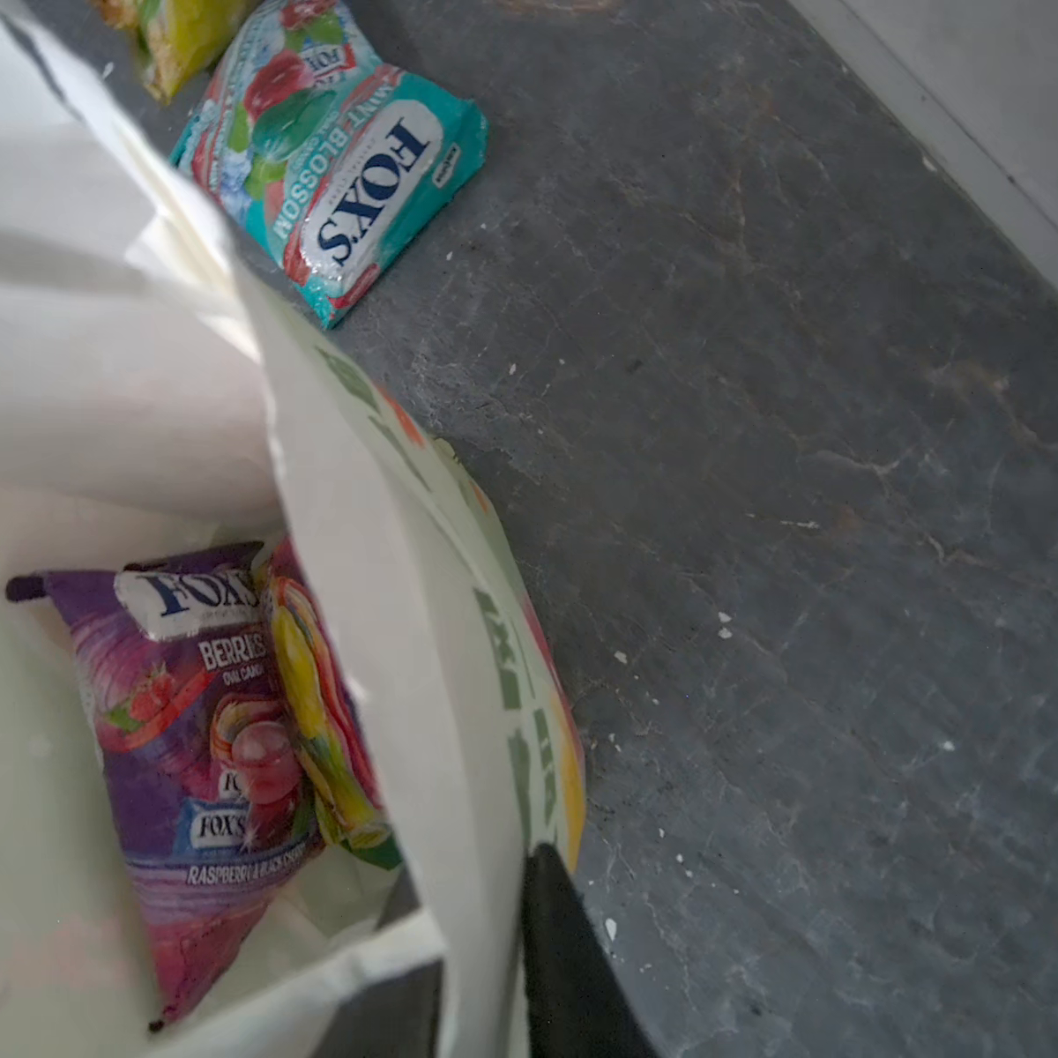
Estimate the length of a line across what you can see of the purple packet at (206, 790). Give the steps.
Real size ~ 12.6 cm
Endpoints: (131, 565), (253, 928)
Apparent size = sqrt((253 - 131)**2 + (928 - 565)**2) = 383 px
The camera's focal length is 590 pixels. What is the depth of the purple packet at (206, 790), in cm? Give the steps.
Depth = focal length * real size / apparent size = 590 * 12.6 / 383 = 19.4 cm
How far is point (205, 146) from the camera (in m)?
0.33
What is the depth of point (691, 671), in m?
0.29
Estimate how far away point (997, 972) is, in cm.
25.7
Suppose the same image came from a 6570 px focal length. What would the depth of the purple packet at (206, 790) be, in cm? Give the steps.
Depth = focal length * real size / apparent size = 6570 * 12.6 / 383 = 216.1 cm
